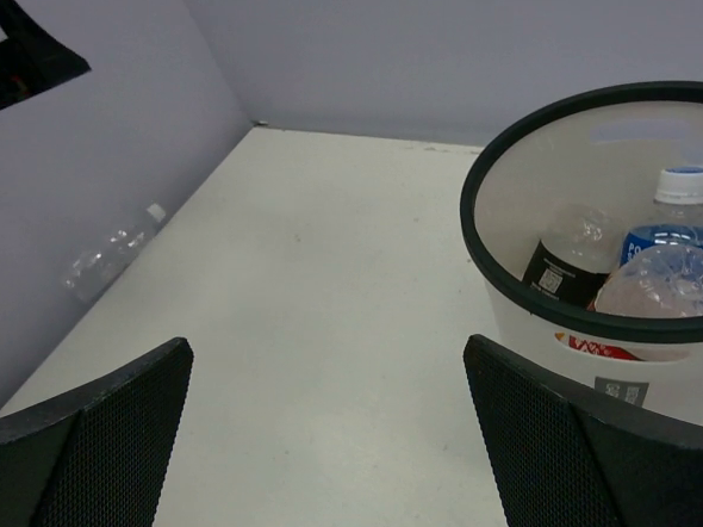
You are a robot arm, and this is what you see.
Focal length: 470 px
Of the blue-labelled bottle located at (664, 233) and the bin located at (512, 219), the object with the larger distance to the gripper's fingertips is the blue-labelled bottle.
Direction to move the gripper sideways, away from the black-labelled bottle located at (561, 272): left.
